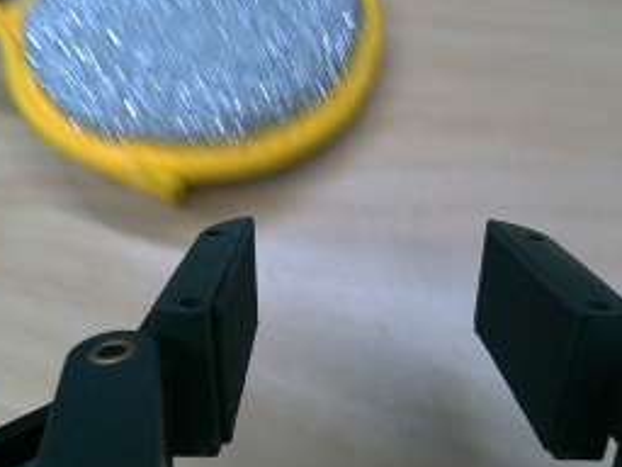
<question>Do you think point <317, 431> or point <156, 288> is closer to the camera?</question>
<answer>point <317, 431></answer>
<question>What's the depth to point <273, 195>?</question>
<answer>162 mm</answer>
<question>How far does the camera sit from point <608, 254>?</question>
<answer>141 mm</answer>
